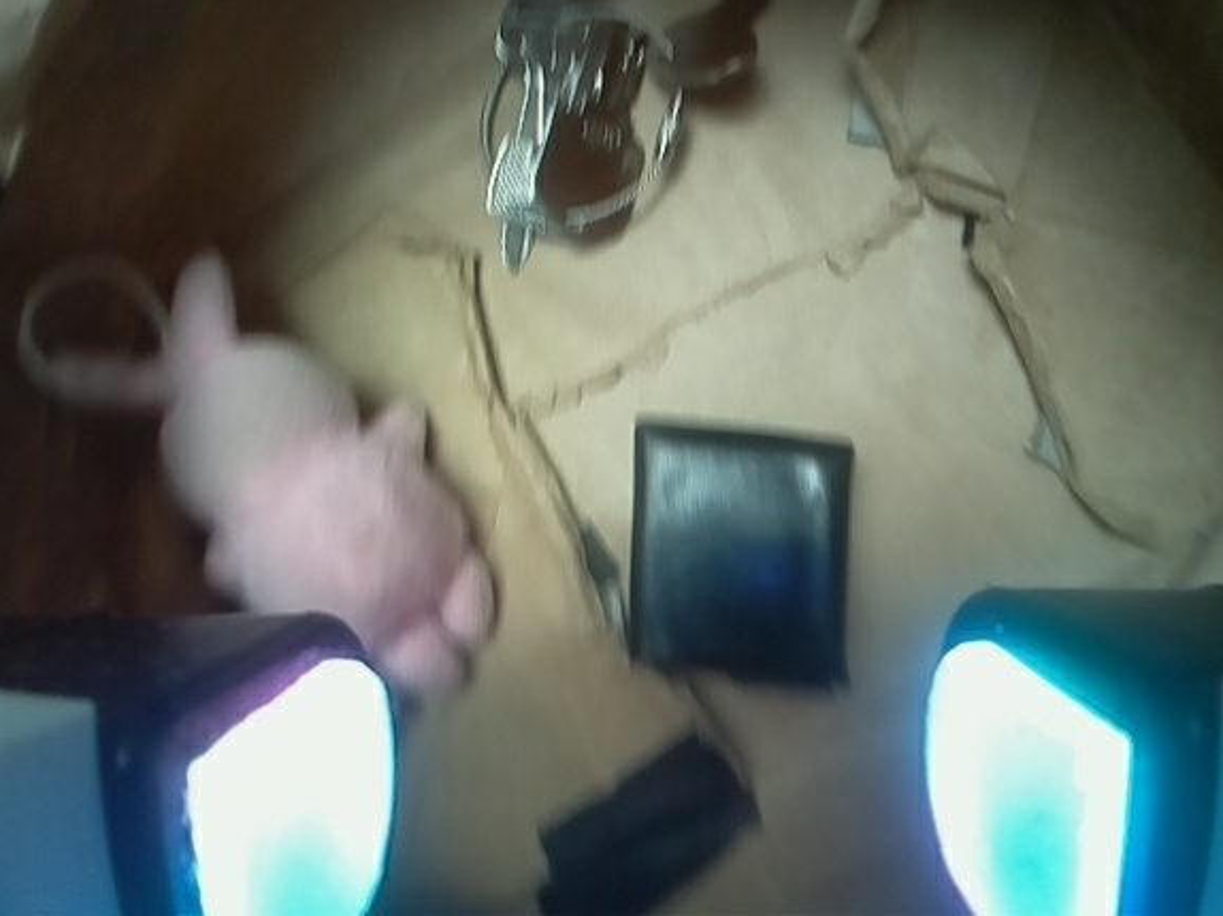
(1) Does the black box fit in 3 centimetres of space side to side? (yes/no)
Solution: no
